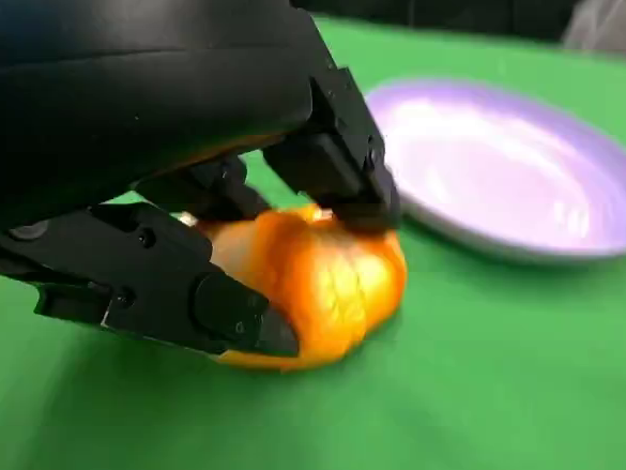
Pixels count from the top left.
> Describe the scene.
A black robotic gripper is closed around a rounded, shiny orange object on a green surface. A pale purple plate sits to the right, with nothing visible on it. The background is dark and blurry.
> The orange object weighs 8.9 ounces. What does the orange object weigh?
8.9 ounces.
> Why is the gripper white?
It isn't white; it's black.
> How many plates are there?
One.
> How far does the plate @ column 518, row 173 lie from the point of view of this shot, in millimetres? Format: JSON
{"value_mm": 265}
